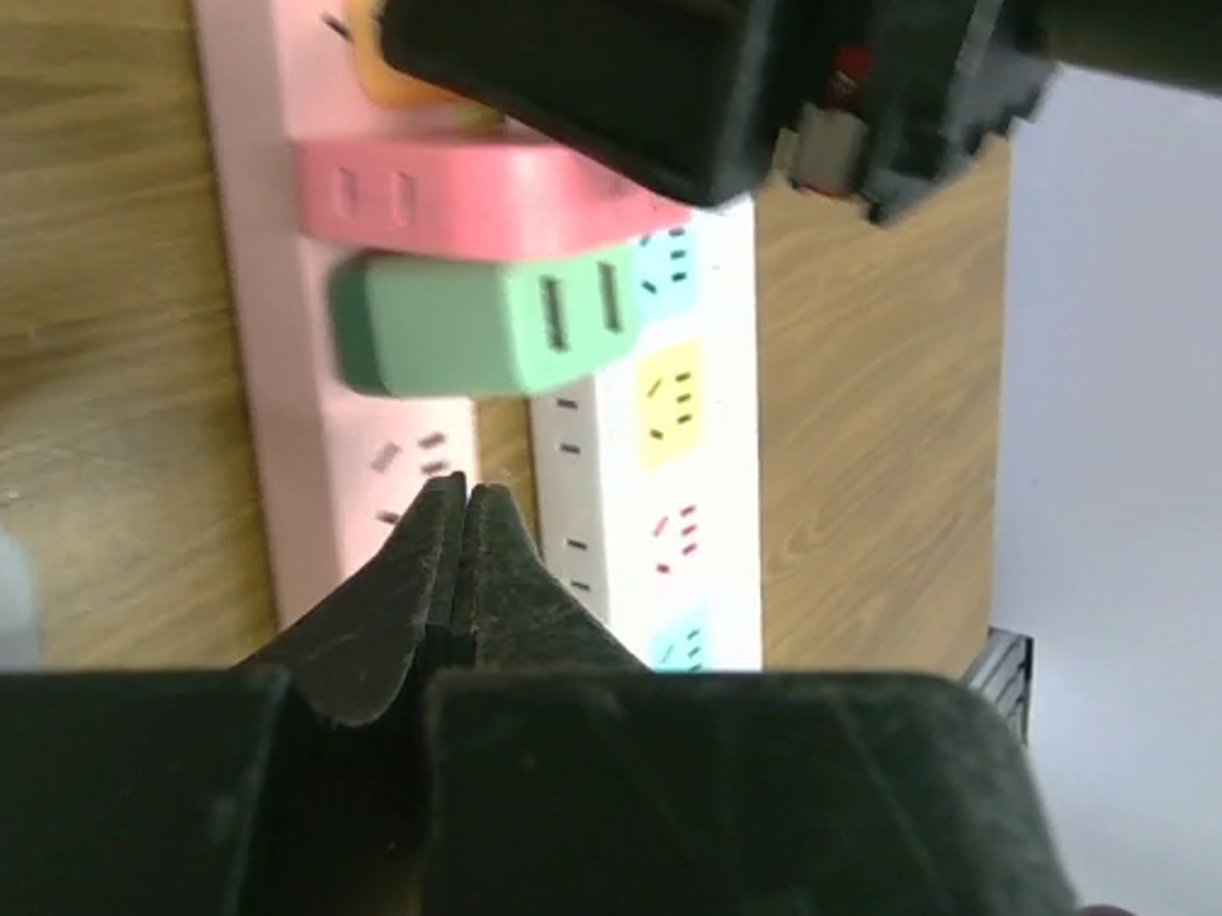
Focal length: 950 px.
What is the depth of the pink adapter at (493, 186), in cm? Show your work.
True span ≈ 1.9 cm
Edges: (493, 134), (493, 258)
Span in the image = 258 - 134 = 124 px
Depth = focal length · true span / span in the image = 950 · 1.9 / 124 = 14.6 cm
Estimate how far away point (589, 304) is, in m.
0.169
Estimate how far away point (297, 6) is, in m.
0.170
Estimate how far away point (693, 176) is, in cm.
12.6
